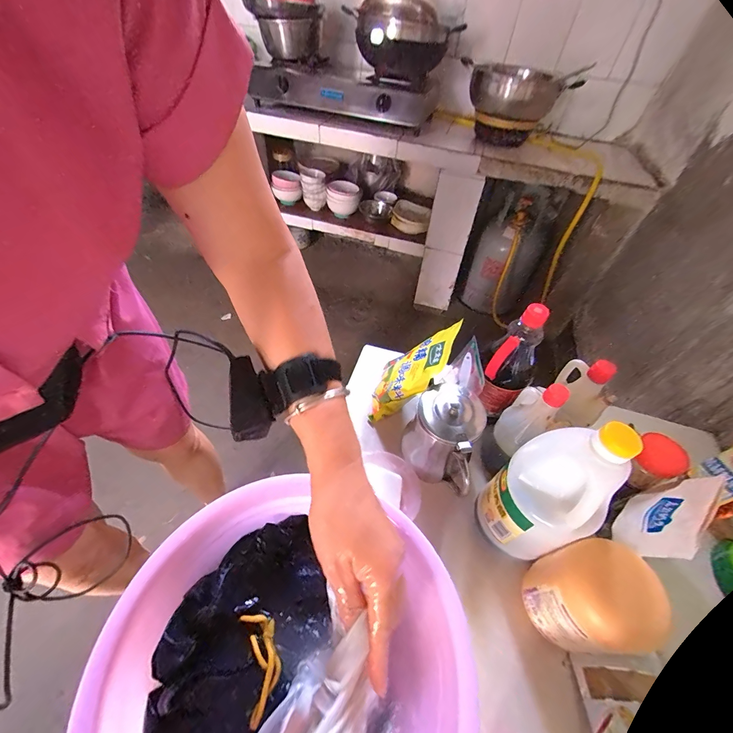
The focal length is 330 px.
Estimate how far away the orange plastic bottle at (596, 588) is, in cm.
39.0
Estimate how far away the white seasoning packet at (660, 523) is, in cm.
42.2
